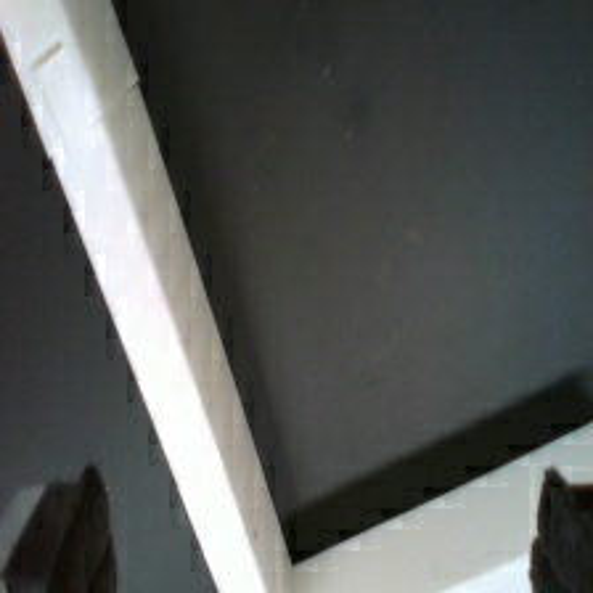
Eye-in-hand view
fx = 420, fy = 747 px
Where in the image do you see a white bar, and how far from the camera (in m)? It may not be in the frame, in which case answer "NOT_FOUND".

(160, 292), 0.149 m

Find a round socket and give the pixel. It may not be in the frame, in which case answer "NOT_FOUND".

NOT_FOUND

